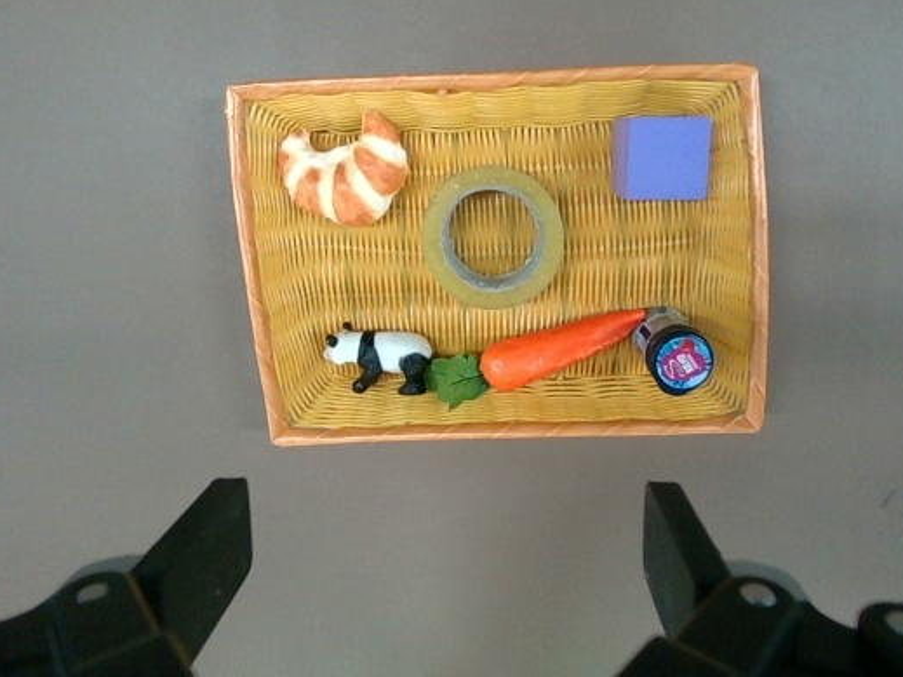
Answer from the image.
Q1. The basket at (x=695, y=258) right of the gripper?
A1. Yes

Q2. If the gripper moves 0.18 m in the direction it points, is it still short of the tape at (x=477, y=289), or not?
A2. Yes

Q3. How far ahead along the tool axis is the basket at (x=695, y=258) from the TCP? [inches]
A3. 15.9 in

